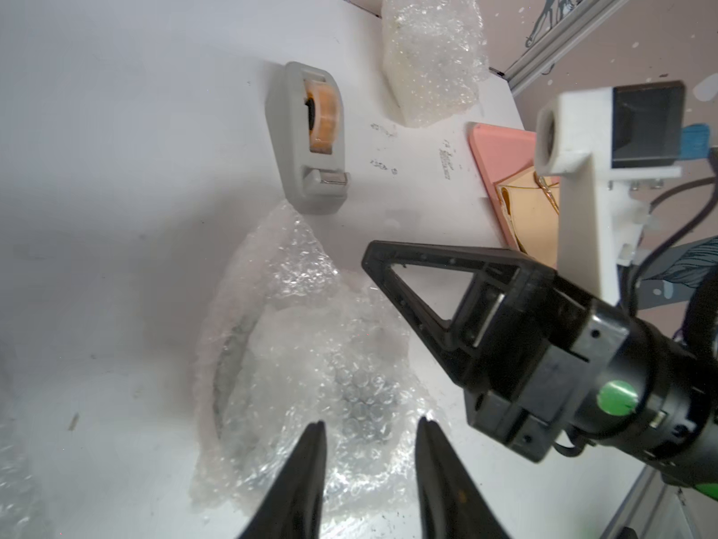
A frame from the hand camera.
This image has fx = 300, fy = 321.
Q1. The surface at (70, 188) is less than 40 centimetres from camera, true?
(1) Yes
(2) No
A1. 1

Q2. The surface at (280, 32) is less than 70 centimetres from camera, true?
(1) Yes
(2) No
A2. 1

Q3. The surface at (615, 512) is less than 25 centimetres from camera, true?
(1) No
(2) Yes
A3. 1

Q4. The surface at (32, 306) is less than 39 centimetres from camera, true?
(1) No
(2) Yes
A4. 2

Q5. The surface at (601, 141) is less than 6 centimetres from camera, true?
(1) Yes
(2) No
A5. 2

Q6. The surface at (524, 150) is less than 30 centimetres from camera, true?
(1) No
(2) Yes
A6. 1

Q7. In this picture, how far from the camera is the surface at (578, 24)?
(1) 16 centimetres
(2) 29 centimetres
(3) 54 centimetres
A7. 3

Q8. distance the surface at (280, 32) and the surface at (615, 512)
(1) 70 centimetres
(2) 174 centimetres
(3) 44 centimetres
(4) 110 centimetres
A8. 1

